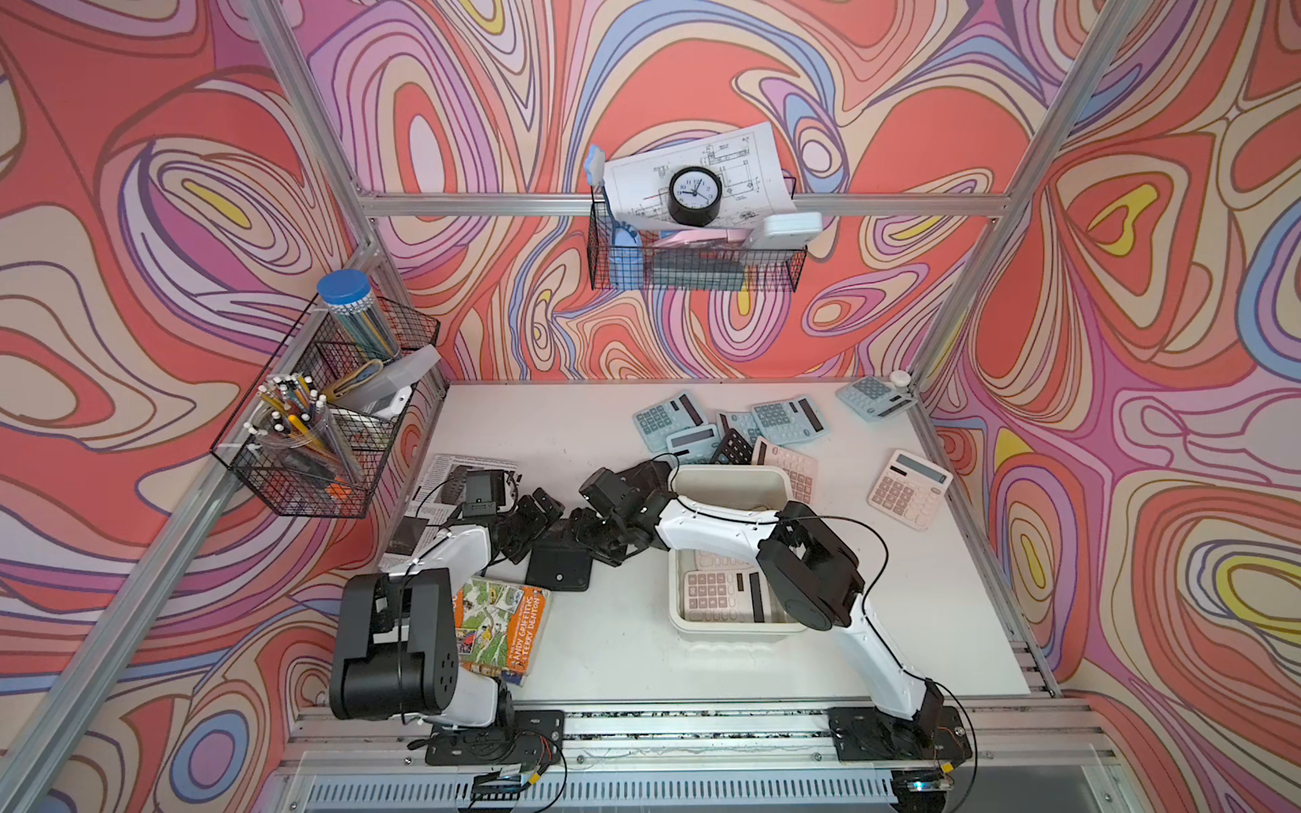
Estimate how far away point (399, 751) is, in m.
0.740
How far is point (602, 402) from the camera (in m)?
1.235
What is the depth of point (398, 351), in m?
0.812
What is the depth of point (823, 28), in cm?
74.5
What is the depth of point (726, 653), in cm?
83.5
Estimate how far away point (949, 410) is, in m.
1.138
